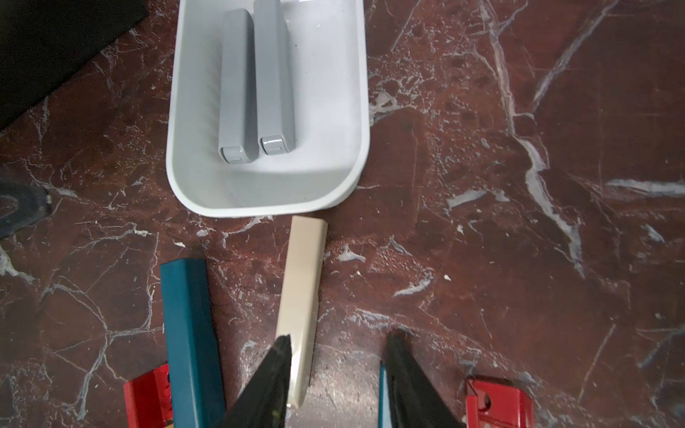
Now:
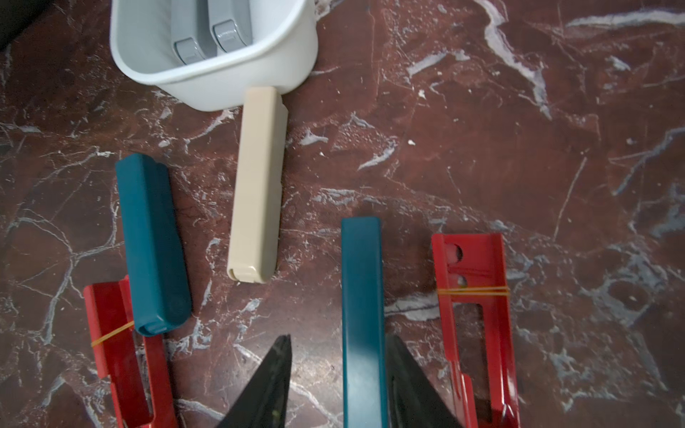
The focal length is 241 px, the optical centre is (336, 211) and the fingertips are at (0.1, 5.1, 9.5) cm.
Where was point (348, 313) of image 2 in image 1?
out of view
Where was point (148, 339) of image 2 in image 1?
out of view
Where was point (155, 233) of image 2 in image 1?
[196, 342]
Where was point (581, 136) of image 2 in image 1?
[612, 301]
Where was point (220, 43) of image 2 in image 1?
[266, 150]
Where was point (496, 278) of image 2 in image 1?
out of view
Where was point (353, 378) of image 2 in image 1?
out of view
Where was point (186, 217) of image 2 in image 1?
[222, 313]
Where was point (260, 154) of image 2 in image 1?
[305, 287]
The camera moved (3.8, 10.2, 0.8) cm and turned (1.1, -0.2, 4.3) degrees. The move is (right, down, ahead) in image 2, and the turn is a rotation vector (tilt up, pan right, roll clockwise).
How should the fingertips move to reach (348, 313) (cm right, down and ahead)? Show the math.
Match in image 1: out of view, so can't triangulate
Depth ~ 15.4 cm
Right of the camera ~ 0.8 cm
Down from the camera ~ 6.1 cm
From the fingertips = (right, down, depth) - fingertips = (0.8, 6.1, 15.4) - (0.1, 5.1, 9.5) = (0.7, 1.0, 5.9) cm
Between the fingers? no
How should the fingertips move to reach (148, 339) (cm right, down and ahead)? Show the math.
Match in image 1: out of view, so can't triangulate
Depth ~ 19.4 cm
Right of the camera ~ -15.2 cm
Down from the camera ~ 9.7 cm
From the fingertips = (right, down, depth) - fingertips = (-15.2, 9.7, 19.4) - (0.1, 5.1, 9.5) = (-15.3, 4.6, 9.9) cm
Between the fingers? no
